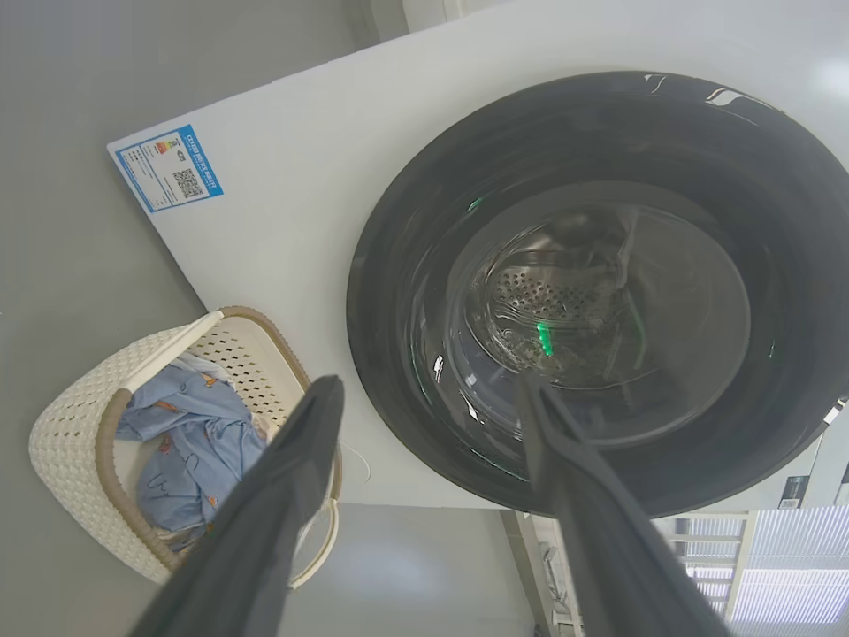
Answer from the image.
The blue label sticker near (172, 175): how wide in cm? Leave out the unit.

6.6

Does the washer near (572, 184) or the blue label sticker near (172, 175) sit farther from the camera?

blue label sticker

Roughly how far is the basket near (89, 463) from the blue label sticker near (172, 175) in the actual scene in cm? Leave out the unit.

26.6

